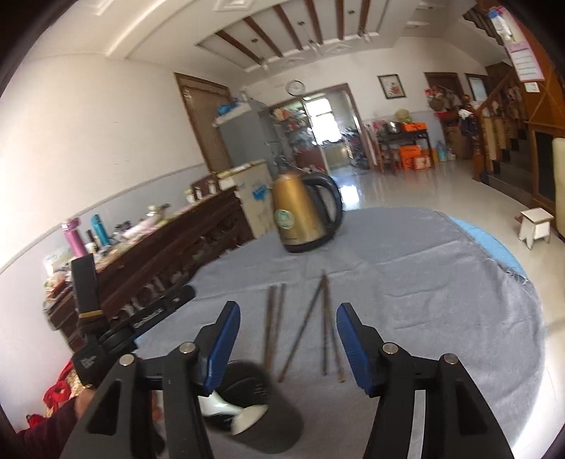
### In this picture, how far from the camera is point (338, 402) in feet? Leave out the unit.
0.7

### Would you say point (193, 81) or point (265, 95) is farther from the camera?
point (265, 95)

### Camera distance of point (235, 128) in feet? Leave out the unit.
8.9

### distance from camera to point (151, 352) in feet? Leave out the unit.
1.2

